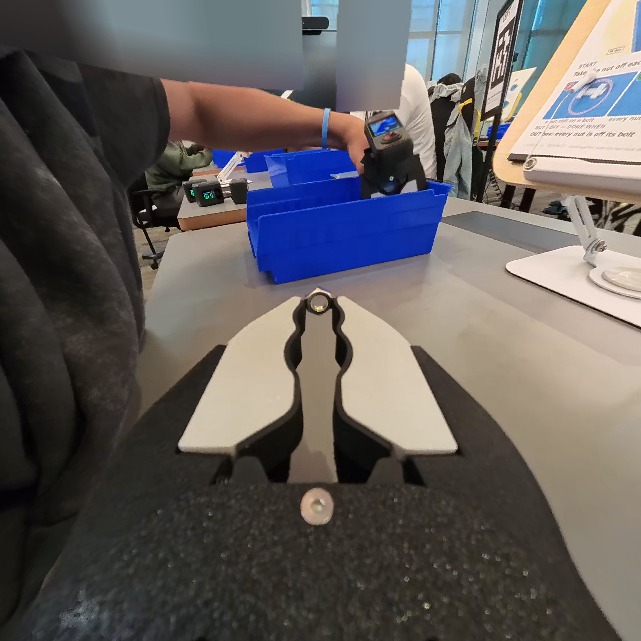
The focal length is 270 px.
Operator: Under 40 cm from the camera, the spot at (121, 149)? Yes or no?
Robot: yes
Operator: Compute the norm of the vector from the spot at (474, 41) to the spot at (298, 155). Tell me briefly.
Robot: Best guess: 623.2 cm.
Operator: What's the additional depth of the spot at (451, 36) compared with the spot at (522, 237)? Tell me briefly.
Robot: The spot at (451, 36) is farther by 398.4 cm.
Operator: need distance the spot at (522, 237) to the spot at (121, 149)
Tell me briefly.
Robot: 59.2 cm or so.
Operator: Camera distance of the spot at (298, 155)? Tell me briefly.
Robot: The camera is 84.6 cm from the spot at (298, 155).
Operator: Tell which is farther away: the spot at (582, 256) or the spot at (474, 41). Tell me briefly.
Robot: The spot at (474, 41).
